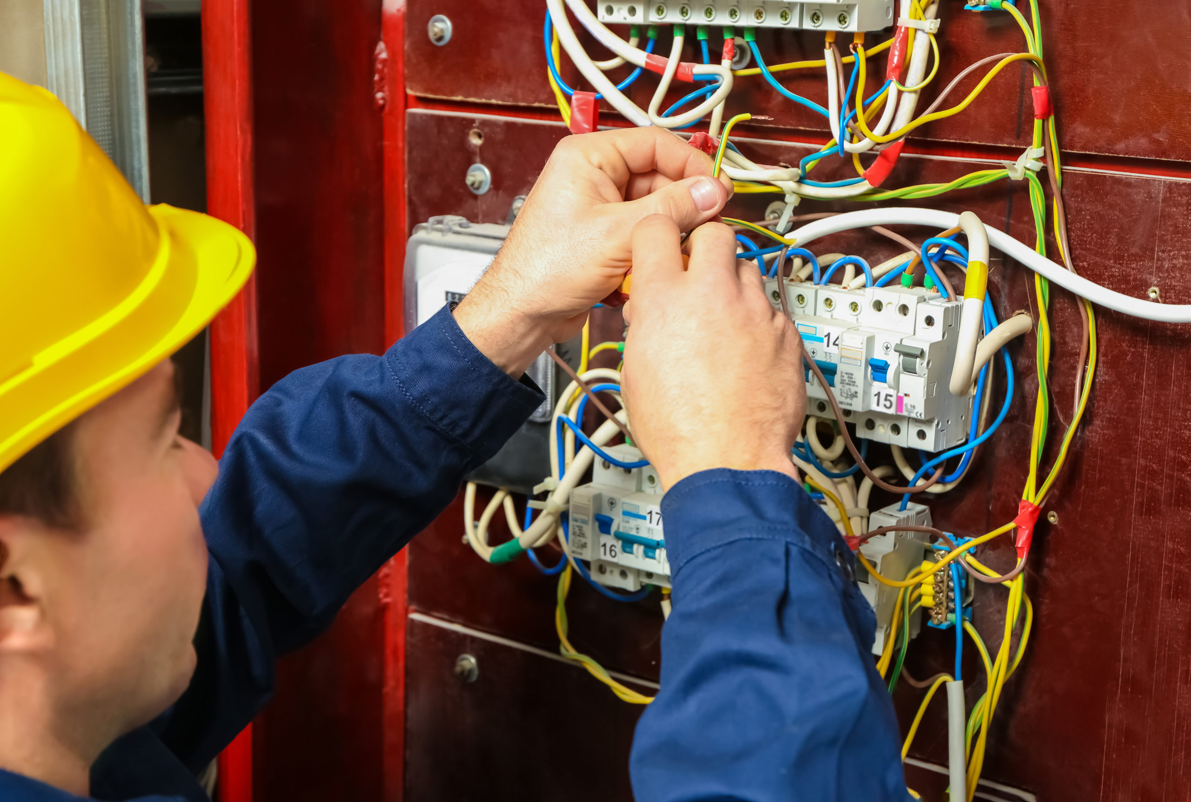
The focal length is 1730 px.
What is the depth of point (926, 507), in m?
0.991
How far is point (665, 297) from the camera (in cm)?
81.0
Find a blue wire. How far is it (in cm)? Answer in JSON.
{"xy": [977, 439], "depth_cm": 95.6}
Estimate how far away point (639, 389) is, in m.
0.808
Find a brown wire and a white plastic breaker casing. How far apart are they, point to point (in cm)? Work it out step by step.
Brown wire: pixel (853, 445), depth ≈ 94.9 cm
White plastic breaker casing: pixel (881, 360), depth ≈ 92.8 cm
Offset across the image ≈ 4.7 cm
Depth offset = 94.9 − 92.8 = 2.1 cm
Total distance = √(offset across the image² + depth offset²) = √(4.7² + 2.1²) = 5.1 cm
